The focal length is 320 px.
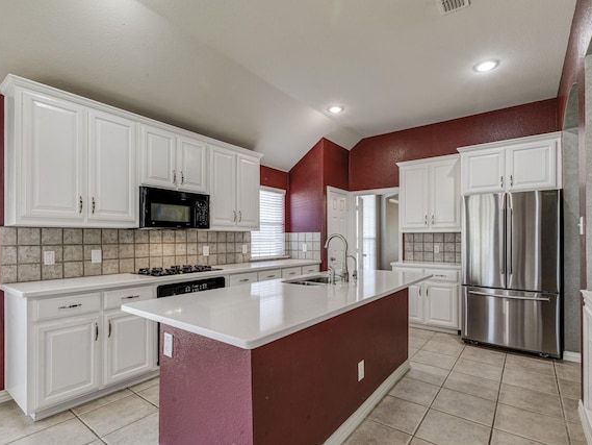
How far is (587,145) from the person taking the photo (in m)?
1.88

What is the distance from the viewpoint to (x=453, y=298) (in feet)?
13.0

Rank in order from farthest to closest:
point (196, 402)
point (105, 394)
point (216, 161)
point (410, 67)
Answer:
point (216, 161)
point (410, 67)
point (105, 394)
point (196, 402)

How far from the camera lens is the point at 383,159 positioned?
16.5 feet

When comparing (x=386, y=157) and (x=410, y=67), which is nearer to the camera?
(x=410, y=67)

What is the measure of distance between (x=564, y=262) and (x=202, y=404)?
11.8ft

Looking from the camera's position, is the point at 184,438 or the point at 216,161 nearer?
the point at 184,438

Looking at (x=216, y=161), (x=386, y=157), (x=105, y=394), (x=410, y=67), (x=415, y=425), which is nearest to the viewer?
(x=415, y=425)

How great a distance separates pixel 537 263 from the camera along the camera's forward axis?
3.22 m

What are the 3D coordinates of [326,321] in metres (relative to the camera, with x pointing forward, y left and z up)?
(1.90, -0.18, -0.58)

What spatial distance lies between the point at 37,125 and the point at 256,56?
1.81m

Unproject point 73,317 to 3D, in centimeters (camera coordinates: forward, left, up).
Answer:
(238, 159, -68)

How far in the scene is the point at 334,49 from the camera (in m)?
2.85

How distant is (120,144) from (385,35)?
245 centimetres

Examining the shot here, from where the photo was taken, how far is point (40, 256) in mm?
2682

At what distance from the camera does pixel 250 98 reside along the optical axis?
3655 millimetres

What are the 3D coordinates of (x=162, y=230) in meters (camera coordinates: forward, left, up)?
(3.55, 1.43, -0.09)

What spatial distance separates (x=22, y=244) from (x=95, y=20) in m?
1.77

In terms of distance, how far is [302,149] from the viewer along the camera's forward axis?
494 cm

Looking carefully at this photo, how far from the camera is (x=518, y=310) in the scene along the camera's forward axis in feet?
10.9

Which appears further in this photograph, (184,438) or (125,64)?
(125,64)

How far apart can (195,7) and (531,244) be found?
12.2ft

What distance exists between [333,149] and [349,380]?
12.2 ft
